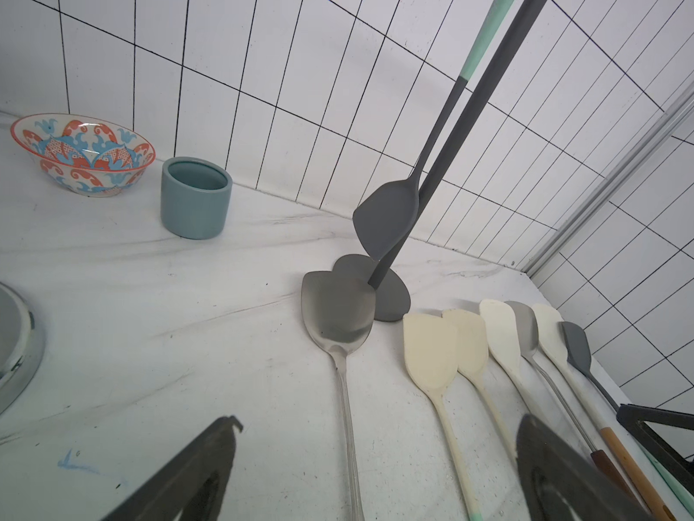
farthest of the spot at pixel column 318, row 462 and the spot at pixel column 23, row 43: The spot at pixel column 23, row 43
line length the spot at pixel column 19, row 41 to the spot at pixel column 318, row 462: 23.3in
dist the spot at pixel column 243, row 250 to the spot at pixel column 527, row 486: 15.0in
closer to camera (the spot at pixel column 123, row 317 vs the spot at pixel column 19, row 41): The spot at pixel column 123, row 317
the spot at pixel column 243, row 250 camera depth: 15.9in
